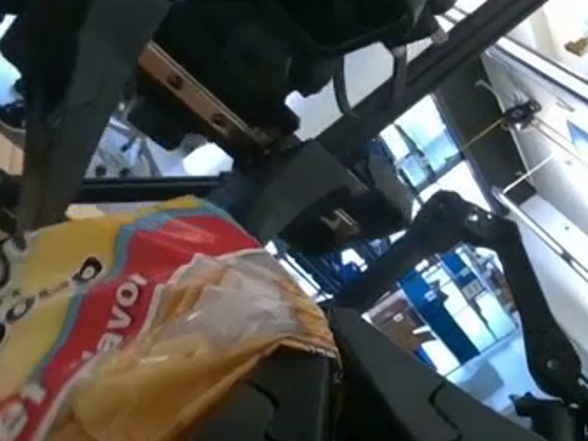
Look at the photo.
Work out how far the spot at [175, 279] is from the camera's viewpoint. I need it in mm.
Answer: Approx. 105 mm
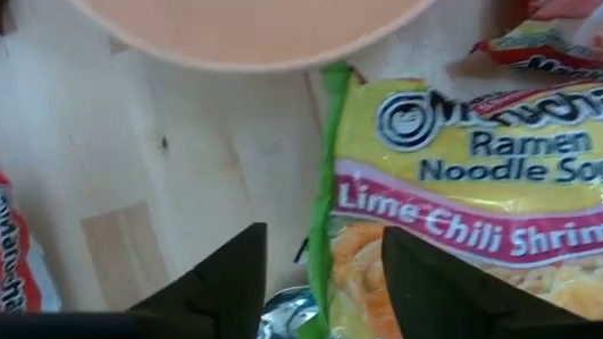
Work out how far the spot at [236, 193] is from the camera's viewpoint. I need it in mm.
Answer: Approx. 180 mm
